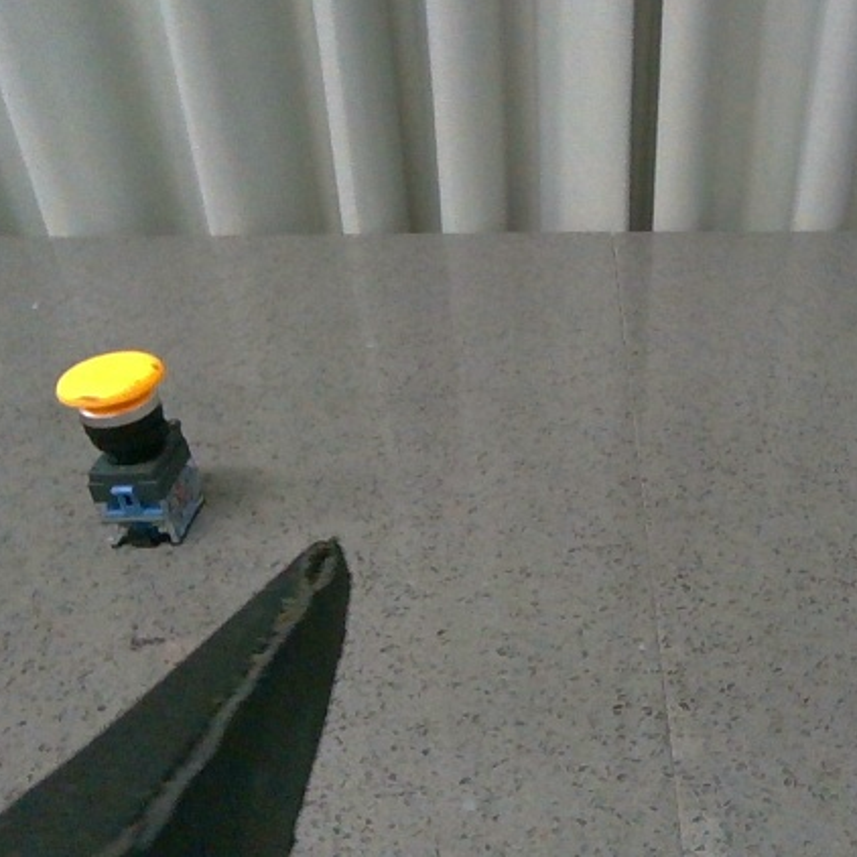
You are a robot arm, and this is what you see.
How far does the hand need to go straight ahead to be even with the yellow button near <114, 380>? about 0.191 m
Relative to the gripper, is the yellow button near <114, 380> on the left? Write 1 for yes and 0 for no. 1
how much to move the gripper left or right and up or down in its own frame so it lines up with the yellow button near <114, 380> 0.172 m left and 0.085 m down
